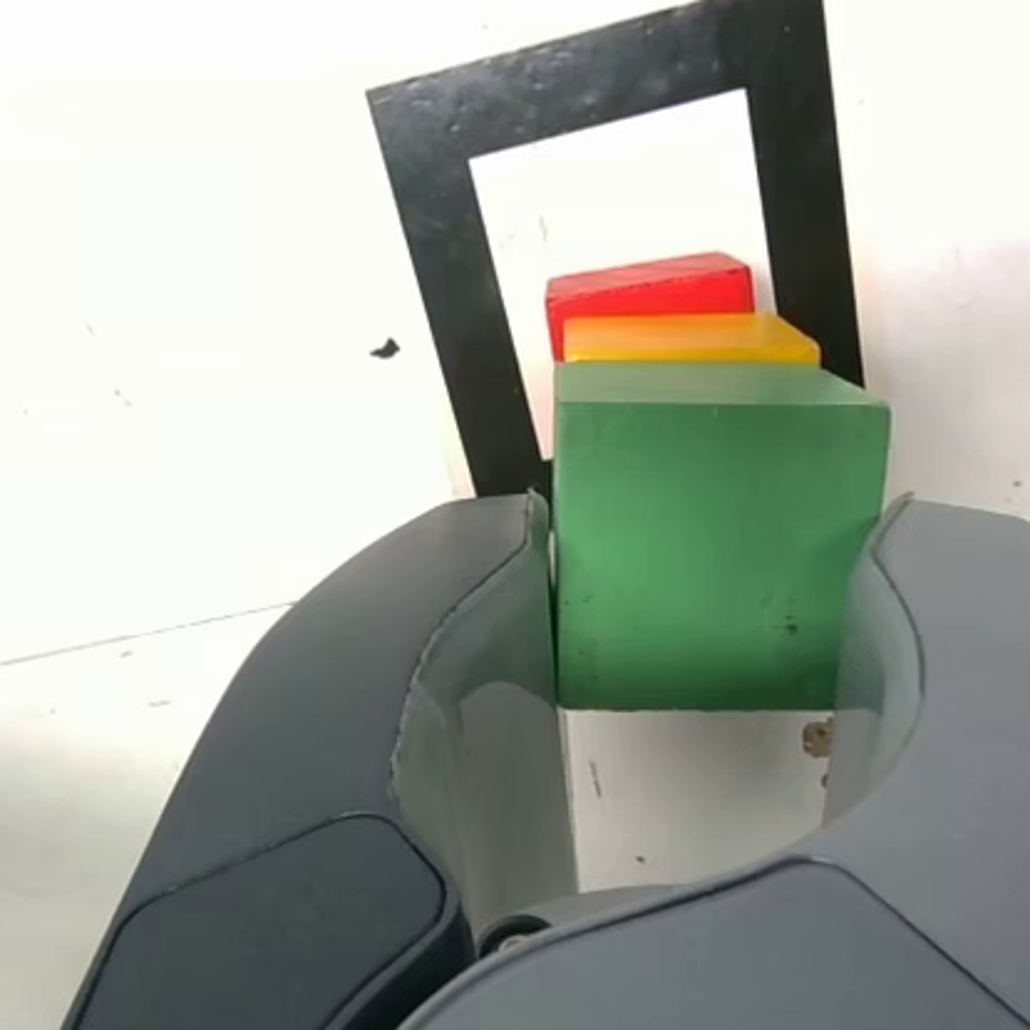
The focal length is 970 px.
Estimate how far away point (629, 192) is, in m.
0.214
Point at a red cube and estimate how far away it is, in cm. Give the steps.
Position in the image: (711, 284)
Edge pixels: (550, 321), (747, 271)
Span in pixels = sqrt((747 - 550)**2 + (321 - 271)**2) = 203 px
Physical span ~ 3.8 cm
Distance from the camera = focal length * physical span / span in pixels = 970 * 3.8 / 203 = 18.2 cm
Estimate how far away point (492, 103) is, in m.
0.206
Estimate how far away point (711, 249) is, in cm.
21.9
